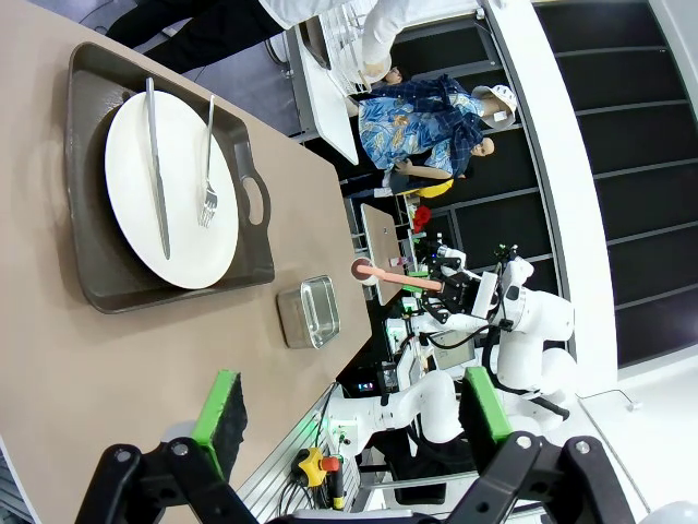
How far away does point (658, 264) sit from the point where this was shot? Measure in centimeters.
around 396.4 cm
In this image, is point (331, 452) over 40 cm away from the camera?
yep
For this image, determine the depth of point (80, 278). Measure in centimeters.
around 28.8 cm
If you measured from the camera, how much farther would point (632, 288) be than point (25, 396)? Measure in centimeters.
around 386.0 cm
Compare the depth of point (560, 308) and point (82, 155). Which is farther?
point (560, 308)
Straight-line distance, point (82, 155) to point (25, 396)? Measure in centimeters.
around 23.7 cm
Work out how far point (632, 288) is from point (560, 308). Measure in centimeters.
around 463.8 cm
